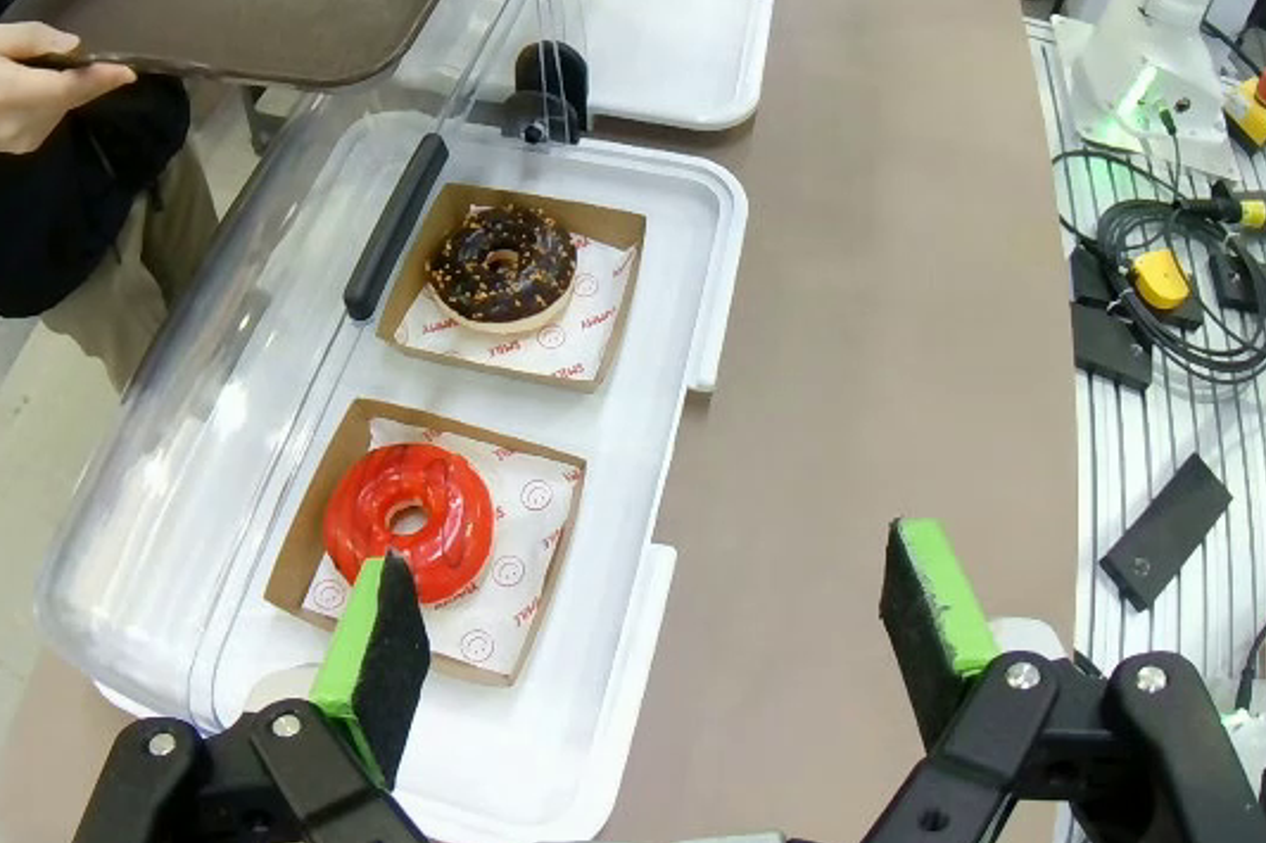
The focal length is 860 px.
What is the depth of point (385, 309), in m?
0.527
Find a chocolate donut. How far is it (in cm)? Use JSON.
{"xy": [504, 271], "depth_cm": 53.1}
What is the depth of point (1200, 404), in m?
0.647
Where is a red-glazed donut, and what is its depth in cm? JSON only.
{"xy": [402, 478], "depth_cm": 45.0}
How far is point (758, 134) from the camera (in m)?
0.643
